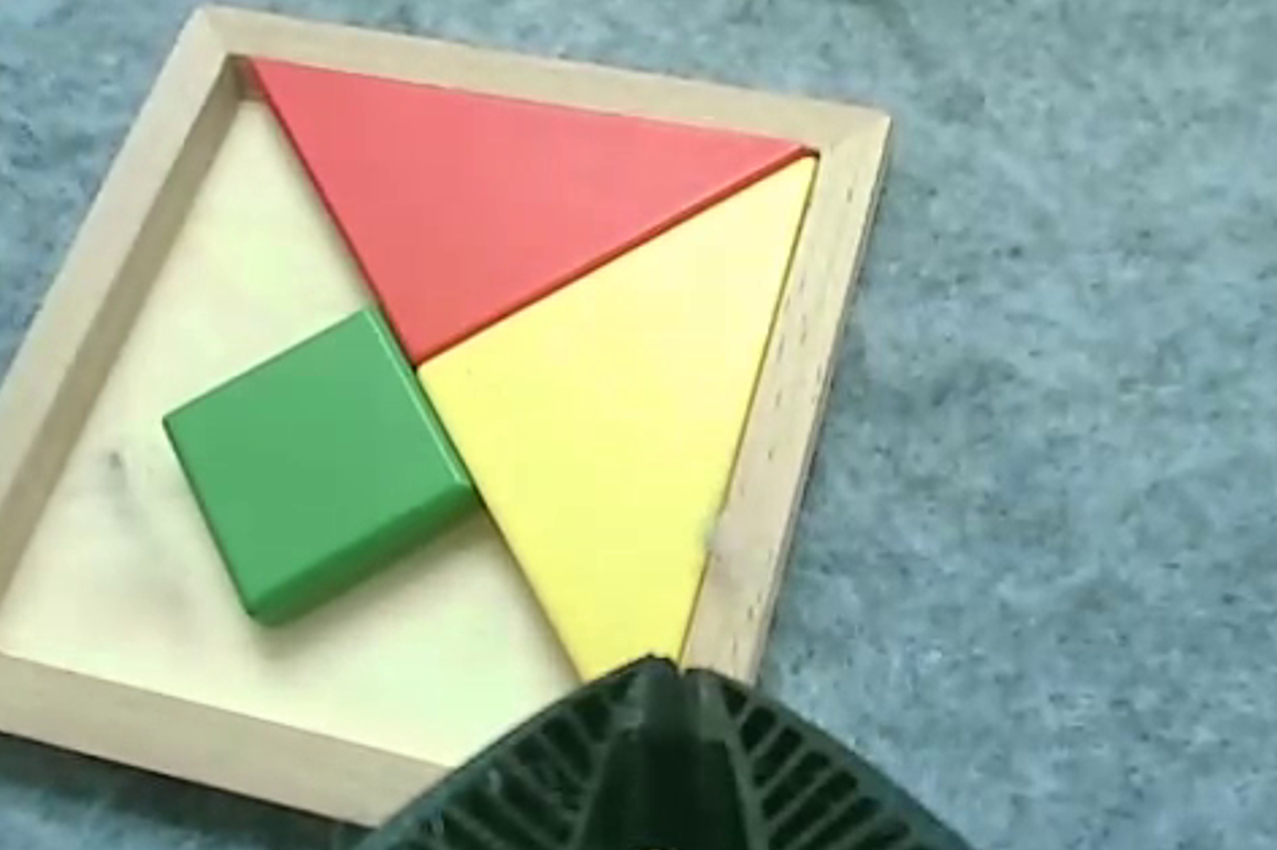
Q: Does the green square have a width larger than 0.018 meters?
A: yes
Q: Compute the norm of the vector from the red triangle @ (496,180) to the square wooden tray @ (826,342).
A: approx 0.058 meters
Q: What's the depth of the green square in this frame?
A: The depth is 0.171 meters.
